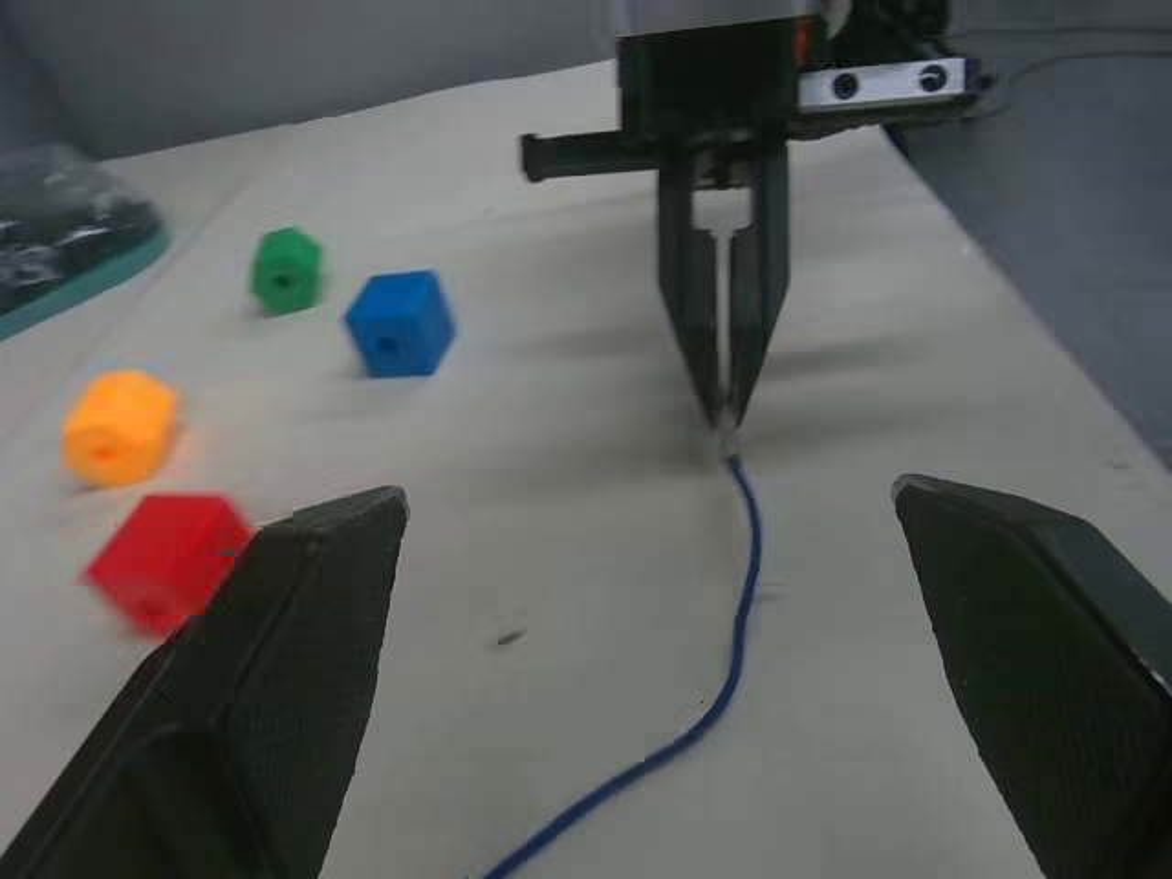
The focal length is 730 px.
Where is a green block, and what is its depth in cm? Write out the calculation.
Location: (286, 264)
Endpoints: (286, 229), (286, 312)
Size in pixels = 312 − 229 = 83 px
Physical size ≈ 3.7 cm
Depth = focal length × physical size ÷ size in pixels = 730 × 3.7 ÷ 83 = 32.5 cm
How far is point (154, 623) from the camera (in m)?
0.191
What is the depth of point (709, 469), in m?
0.204
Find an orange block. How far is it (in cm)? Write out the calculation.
Location: (116, 434)
Endpoints: (87, 480), (154, 380)
Size in pixels = √((154 − 87)² + (480 − 380)²) = 120 px
Physical size ≈ 4.1 cm
Depth = focal length × physical size ÷ size in pixels = 730 × 4.1 ÷ 120 = 24.9 cm
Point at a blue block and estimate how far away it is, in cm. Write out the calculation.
Location: (400, 325)
Endpoints: (350, 331), (452, 320)
Size in pixels = √((452 − 350)² + (331 − 320)²) = 103 px
Physical size ≈ 3.8 cm
Depth = focal length × physical size ÷ size in pixels = 730 × 3.8 ÷ 103 = 26.9 cm
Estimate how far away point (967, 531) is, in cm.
8.1
